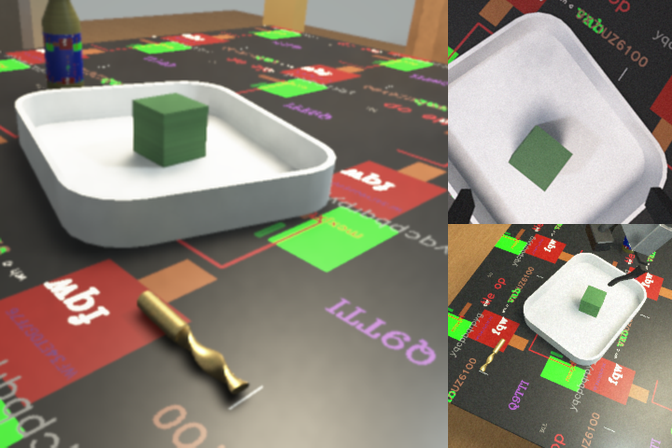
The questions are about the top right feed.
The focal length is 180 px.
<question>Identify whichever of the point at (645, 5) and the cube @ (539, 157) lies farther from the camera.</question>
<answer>the point at (645, 5)</answer>
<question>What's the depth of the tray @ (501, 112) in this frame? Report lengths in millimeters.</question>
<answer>249 mm</answer>
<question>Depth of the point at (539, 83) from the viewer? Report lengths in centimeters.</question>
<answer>26.3 cm</answer>
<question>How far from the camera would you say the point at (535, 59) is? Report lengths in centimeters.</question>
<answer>26.5 cm</answer>
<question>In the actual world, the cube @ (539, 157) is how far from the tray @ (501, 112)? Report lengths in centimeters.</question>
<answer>9.4 cm</answer>
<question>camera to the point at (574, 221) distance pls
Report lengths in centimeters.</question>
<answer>25.8 cm</answer>
